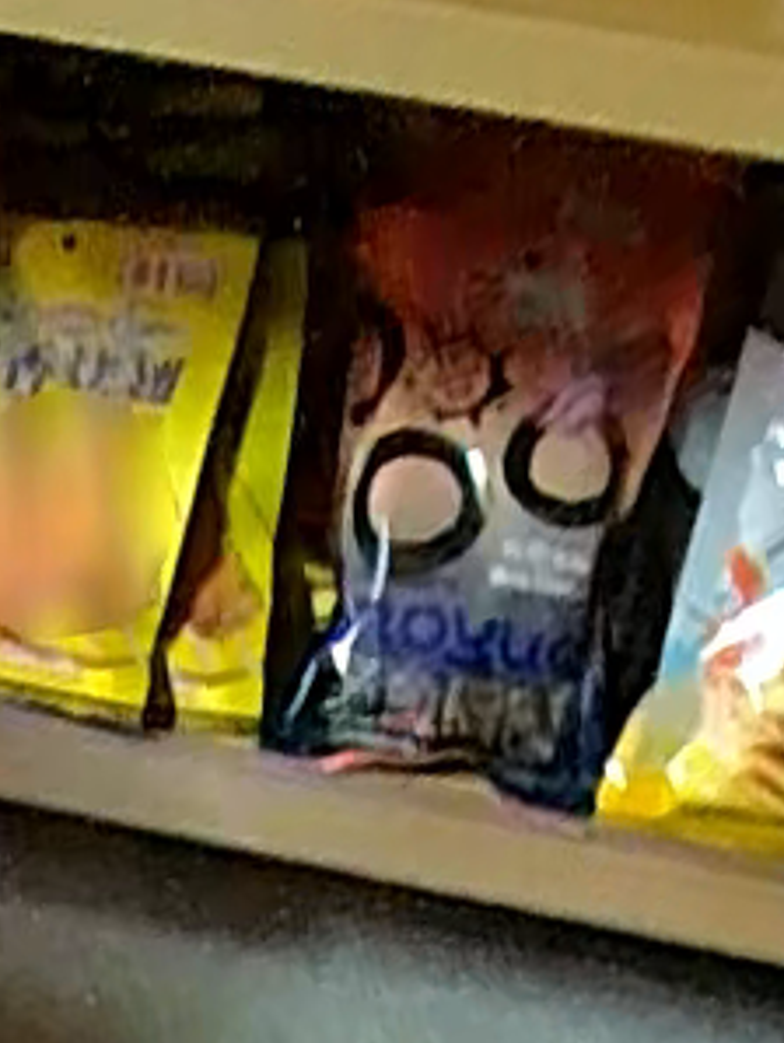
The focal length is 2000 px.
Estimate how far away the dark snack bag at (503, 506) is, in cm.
86.1
